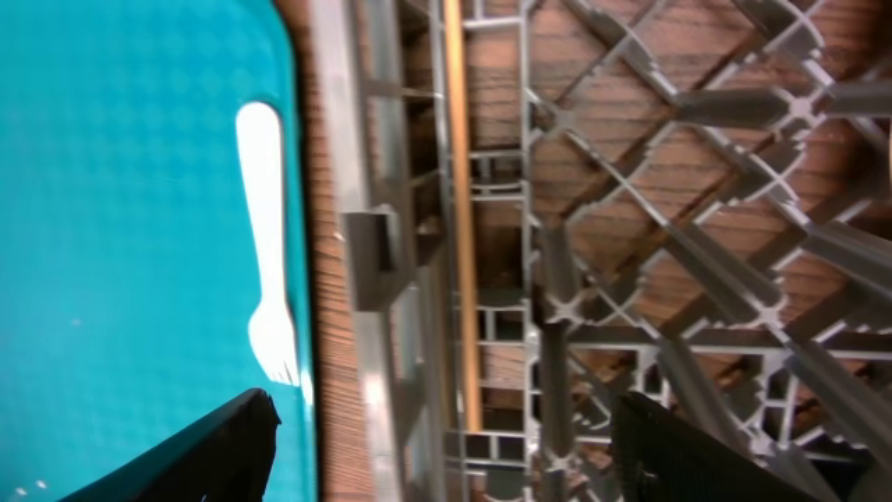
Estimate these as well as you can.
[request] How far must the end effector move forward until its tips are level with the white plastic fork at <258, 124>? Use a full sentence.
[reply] The fingertips would draw level with the white plastic fork at <258, 124> after a forward move of 15.1 centimetres.
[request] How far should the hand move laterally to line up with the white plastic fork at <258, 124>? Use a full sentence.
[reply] Lining my fingers up with the white plastic fork at <258, 124> takes a sideways move of 9.0 centimetres left.
